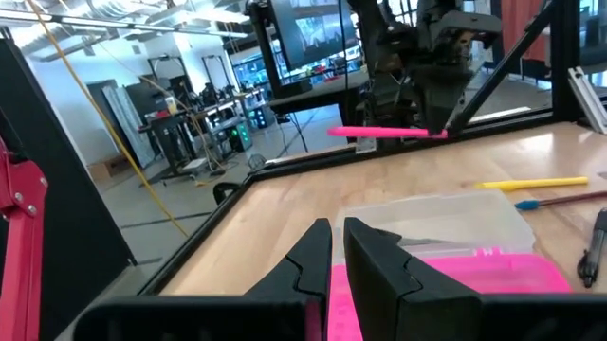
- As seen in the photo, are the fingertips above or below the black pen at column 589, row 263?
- Above.
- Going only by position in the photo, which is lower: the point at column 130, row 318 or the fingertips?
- The point at column 130, row 318.
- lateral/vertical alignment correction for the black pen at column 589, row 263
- Right by 26.2 centimeters and down by 12.6 centimeters.
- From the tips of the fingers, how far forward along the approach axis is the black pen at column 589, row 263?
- 15.0 centimeters.
